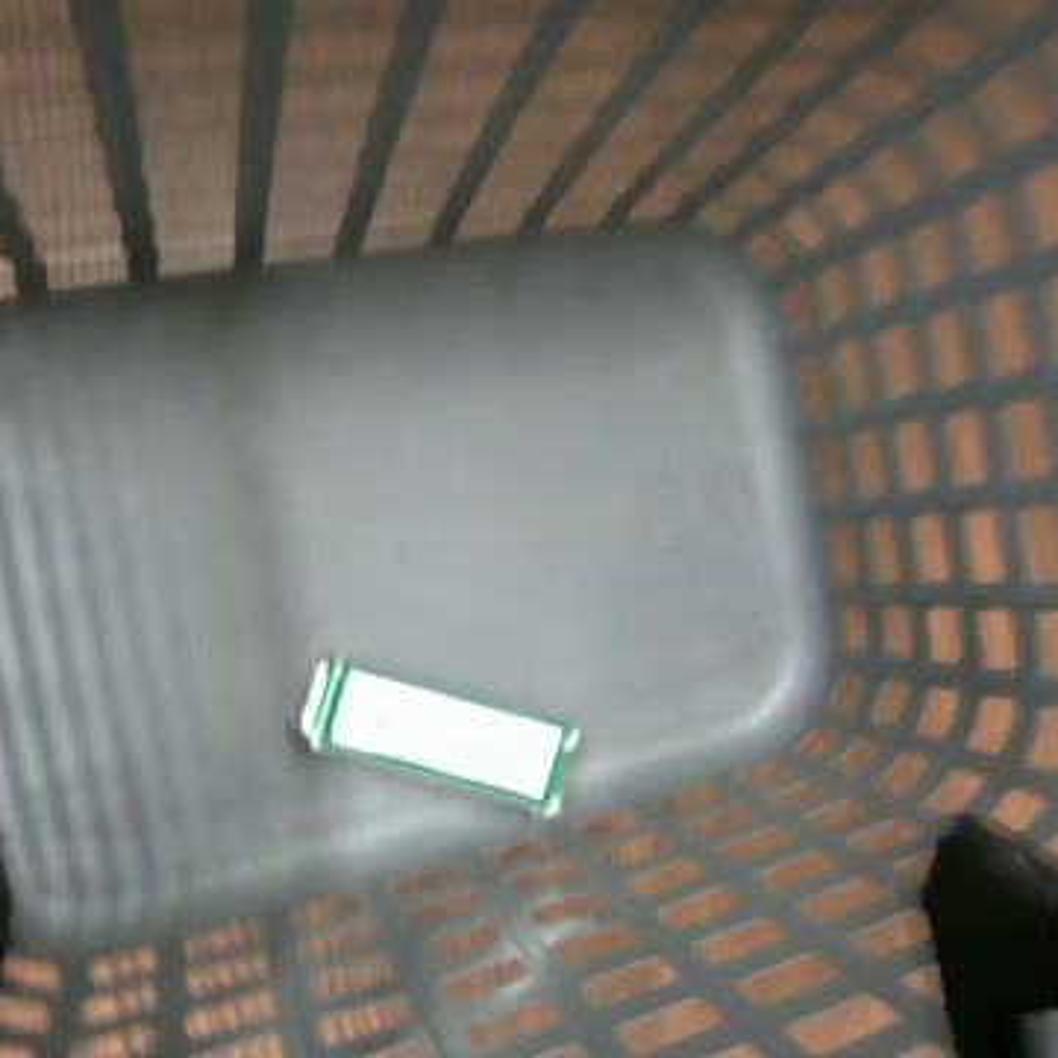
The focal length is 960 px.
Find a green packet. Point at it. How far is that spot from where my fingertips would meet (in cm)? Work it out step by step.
Where the fingertips would meet: pixel (463, 869), depth ≈ 9.5 cm
Green packet: pixel (389, 721), depth ≈ 36.0 cm
Ahead = object depth − fingertip depth = 36.0 − 9.5 = 26.5 cm
Right of the fingertips ≈ -3.1 cm
Down from the fingertips ≈ 3.8 cm
Total distance = √(ahead² + right² + down²) = √(26.5² + (-3.1)² + 3.8²) = 26.9 cm
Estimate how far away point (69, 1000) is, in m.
0.299
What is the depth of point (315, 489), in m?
0.362
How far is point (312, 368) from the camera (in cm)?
36.4
